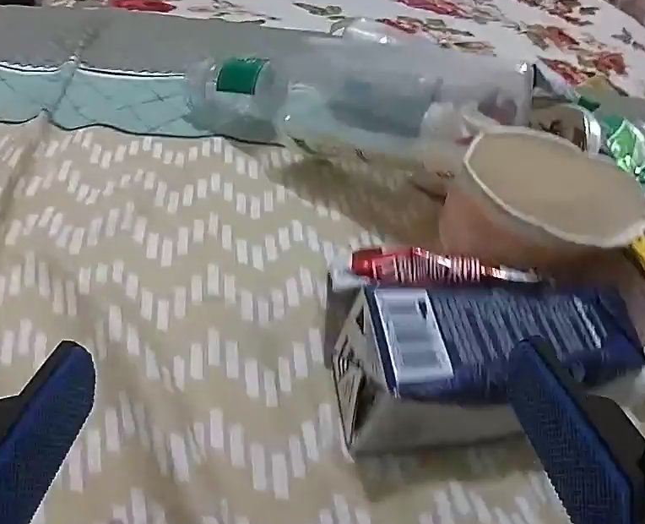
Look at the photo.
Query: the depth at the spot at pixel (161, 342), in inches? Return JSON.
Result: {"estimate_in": 7.7}
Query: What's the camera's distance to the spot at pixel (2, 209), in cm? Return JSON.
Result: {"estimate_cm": 21.8}
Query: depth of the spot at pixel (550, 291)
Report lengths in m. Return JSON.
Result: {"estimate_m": 0.190}
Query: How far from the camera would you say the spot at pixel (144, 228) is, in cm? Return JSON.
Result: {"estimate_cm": 23.6}
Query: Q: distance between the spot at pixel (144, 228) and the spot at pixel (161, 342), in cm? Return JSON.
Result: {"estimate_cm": 6.5}
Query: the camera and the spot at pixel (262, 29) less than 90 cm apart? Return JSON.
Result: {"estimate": true}
